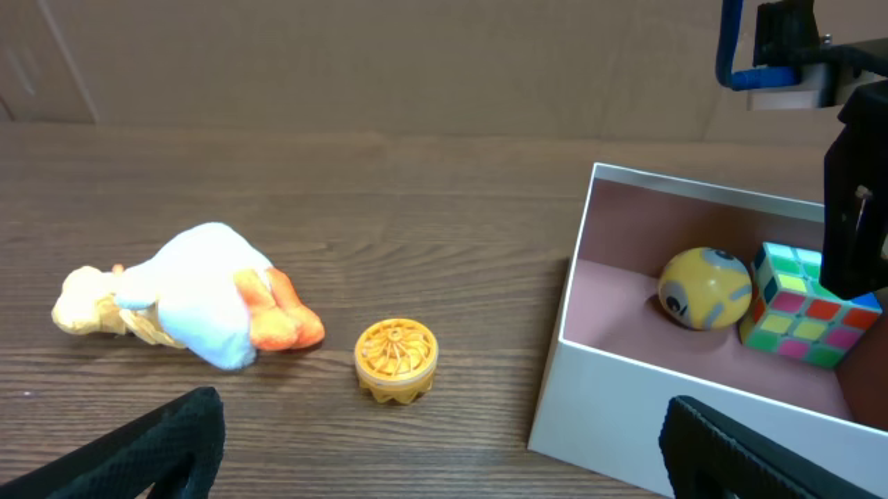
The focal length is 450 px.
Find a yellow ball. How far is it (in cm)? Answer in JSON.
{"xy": [704, 289], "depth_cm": 30.1}
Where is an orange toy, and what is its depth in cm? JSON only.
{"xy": [396, 348], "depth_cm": 27.7}
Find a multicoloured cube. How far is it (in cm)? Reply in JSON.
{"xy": [802, 325], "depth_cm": 29.5}
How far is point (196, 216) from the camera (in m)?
0.42
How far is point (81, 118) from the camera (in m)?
0.58
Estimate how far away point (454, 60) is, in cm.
54.7
